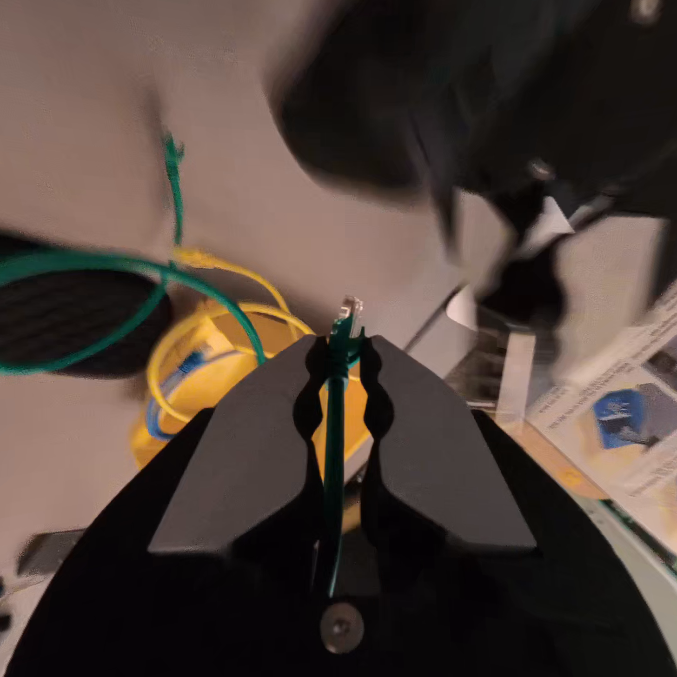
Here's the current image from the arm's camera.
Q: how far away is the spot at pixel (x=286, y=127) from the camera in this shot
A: 79mm.
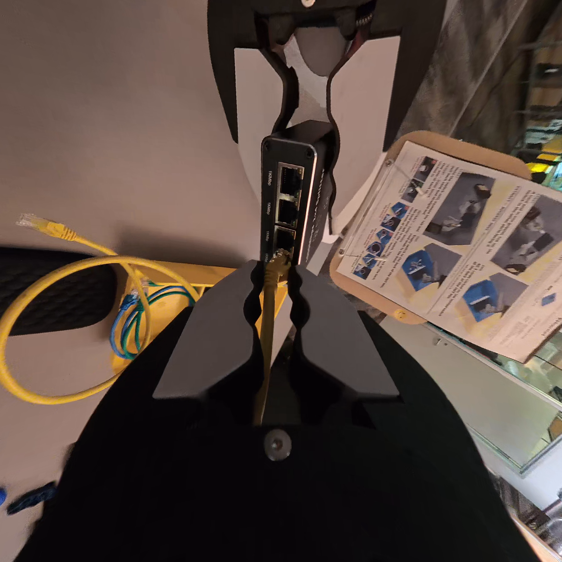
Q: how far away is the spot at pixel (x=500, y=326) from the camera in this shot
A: 447mm.
